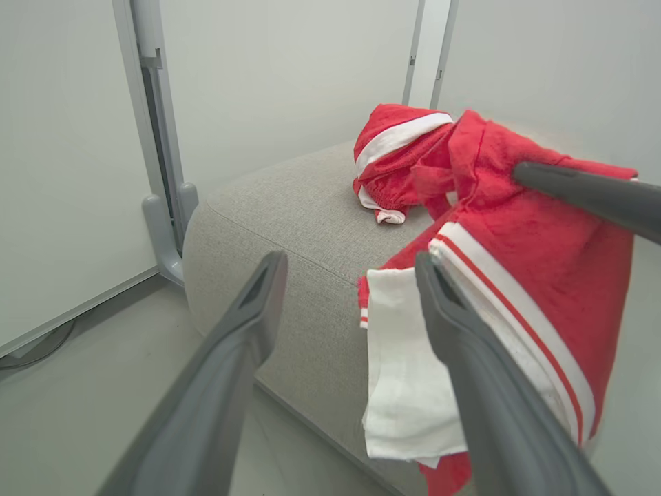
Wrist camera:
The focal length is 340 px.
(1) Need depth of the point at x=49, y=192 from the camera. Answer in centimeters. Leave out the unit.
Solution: 55.7
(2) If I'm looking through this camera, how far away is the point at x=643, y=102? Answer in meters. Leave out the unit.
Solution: 0.901
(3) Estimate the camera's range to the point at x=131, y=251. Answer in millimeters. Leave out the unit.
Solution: 713
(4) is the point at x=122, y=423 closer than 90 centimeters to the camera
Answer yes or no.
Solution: Yes
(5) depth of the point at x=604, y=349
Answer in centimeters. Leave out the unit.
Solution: 15.9
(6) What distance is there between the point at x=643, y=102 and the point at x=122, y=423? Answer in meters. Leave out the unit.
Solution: 1.524
